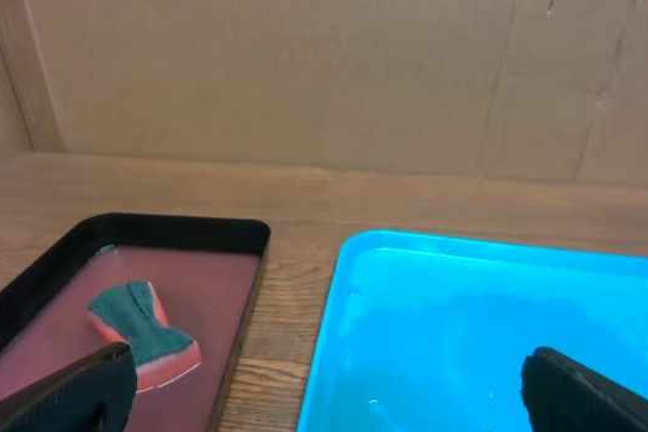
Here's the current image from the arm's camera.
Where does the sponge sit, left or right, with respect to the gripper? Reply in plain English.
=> In the photo, the sponge is found to the left of the gripper.
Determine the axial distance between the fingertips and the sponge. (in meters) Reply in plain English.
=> The approach depth from the fingertips to the sponge is about 0.162 metres.
